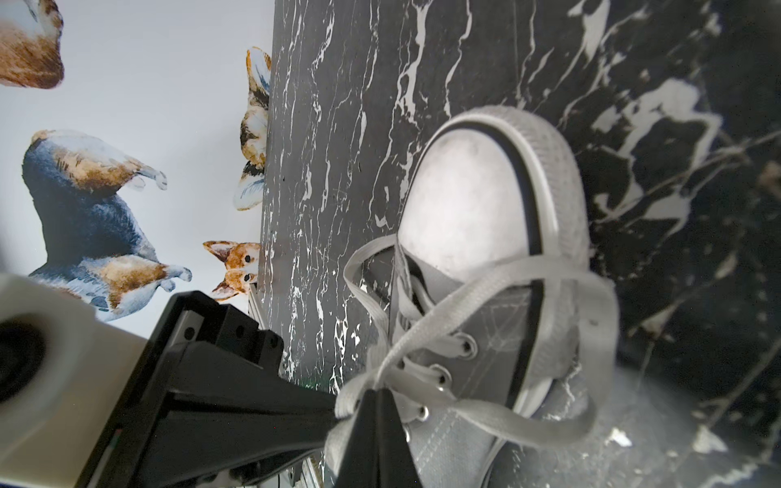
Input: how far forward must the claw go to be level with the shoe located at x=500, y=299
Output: approximately 12 mm
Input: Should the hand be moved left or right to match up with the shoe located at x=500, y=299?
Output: right
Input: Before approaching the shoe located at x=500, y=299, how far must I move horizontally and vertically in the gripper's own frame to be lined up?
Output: 35 mm to the right, 33 mm up
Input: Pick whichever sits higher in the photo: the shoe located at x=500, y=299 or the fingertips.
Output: the shoe located at x=500, y=299
